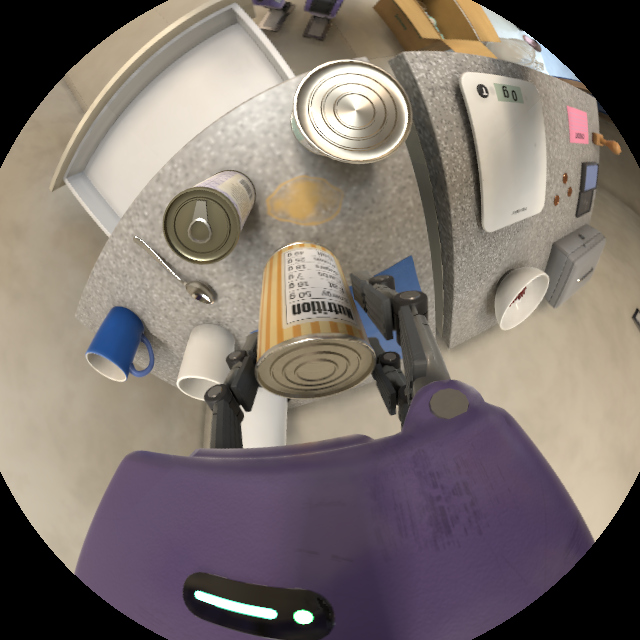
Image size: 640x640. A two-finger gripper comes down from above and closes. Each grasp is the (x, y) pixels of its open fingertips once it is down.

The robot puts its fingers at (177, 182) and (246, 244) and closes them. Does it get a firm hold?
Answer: Yes

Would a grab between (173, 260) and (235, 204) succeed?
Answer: No

